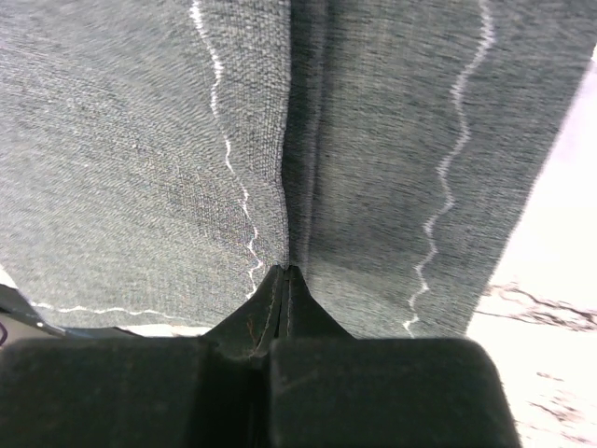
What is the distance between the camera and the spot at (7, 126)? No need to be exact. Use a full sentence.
As far as I can tell, the spot at (7, 126) is 16 centimeters from the camera.

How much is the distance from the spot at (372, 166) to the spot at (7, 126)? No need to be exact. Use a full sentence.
The vector from the spot at (372, 166) to the spot at (7, 126) has a length of 16 centimeters.

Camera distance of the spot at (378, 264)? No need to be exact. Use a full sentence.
Seen from the camera, the spot at (378, 264) lies at a depth of 14 centimeters.

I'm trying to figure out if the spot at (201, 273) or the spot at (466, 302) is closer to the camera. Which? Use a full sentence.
Out of the spot at (201, 273) and the spot at (466, 302), closest to the camera is the spot at (466, 302).

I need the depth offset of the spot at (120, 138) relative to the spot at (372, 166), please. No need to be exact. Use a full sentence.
The front-to-back separation from the spot at (372, 166) back to the spot at (120, 138) is 3 centimeters.

